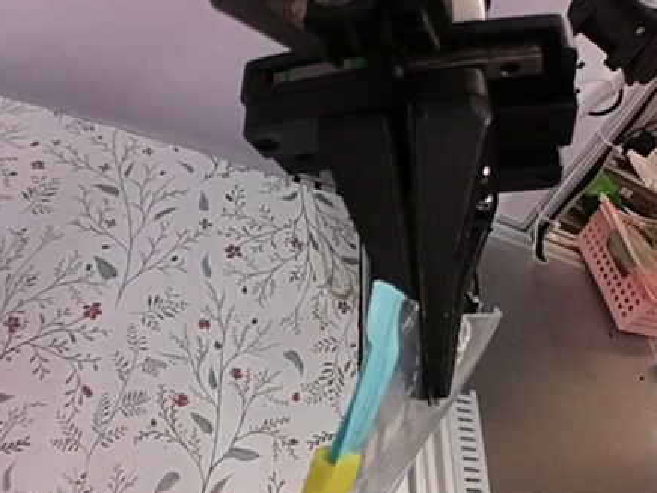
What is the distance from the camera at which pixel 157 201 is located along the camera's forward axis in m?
0.544

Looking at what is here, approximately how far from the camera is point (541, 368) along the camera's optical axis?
57.3 cm

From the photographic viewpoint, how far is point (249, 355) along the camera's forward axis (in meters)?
0.456

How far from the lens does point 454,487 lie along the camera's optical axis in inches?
16.71

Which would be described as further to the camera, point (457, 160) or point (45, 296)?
point (45, 296)

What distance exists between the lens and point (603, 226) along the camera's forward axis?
73.5cm

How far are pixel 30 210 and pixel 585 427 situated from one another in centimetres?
66.3

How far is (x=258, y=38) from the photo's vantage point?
589mm

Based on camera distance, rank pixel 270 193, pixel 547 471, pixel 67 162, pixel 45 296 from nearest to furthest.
pixel 45 296
pixel 547 471
pixel 67 162
pixel 270 193

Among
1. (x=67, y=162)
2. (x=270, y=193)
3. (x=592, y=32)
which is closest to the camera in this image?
(x=592, y=32)

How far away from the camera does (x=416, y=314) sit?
0.428 feet

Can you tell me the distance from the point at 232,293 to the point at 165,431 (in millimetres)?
160

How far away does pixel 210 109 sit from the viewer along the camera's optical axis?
0.658m

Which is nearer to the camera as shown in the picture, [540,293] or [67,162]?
[67,162]

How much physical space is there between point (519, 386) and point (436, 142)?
0.490 m

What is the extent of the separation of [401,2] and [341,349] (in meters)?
0.436

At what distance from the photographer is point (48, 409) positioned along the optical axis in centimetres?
35.3

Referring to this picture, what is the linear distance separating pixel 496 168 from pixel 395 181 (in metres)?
0.050

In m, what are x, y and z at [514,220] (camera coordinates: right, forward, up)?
(0.287, 0.760, 0.041)

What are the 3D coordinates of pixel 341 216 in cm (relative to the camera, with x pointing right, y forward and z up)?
(1.6, 63.5, 3.7)

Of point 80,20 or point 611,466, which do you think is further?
point 80,20

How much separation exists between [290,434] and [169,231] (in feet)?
0.801

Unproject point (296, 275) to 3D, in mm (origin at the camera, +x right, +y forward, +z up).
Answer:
(-34, 543, -30)
